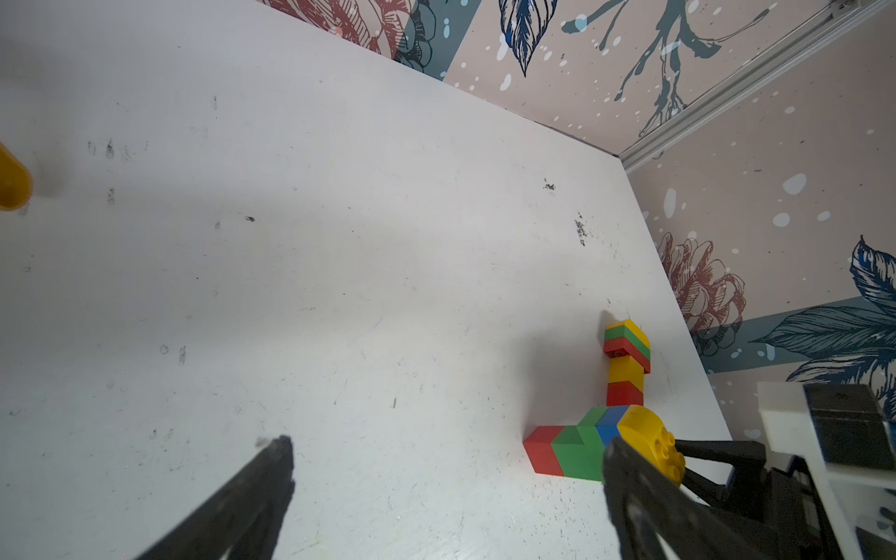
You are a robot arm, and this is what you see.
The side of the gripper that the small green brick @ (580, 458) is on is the right.
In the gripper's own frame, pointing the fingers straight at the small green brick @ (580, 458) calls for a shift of 0.120 metres to the right and 0.176 metres down.
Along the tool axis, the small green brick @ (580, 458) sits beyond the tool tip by 0.118 metres.
